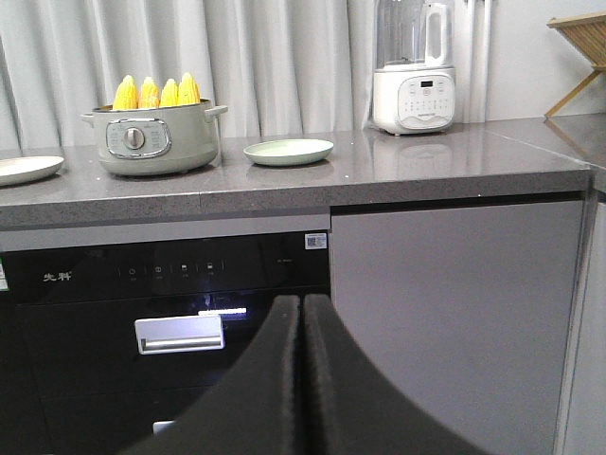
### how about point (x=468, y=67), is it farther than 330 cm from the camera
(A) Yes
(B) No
(B) No

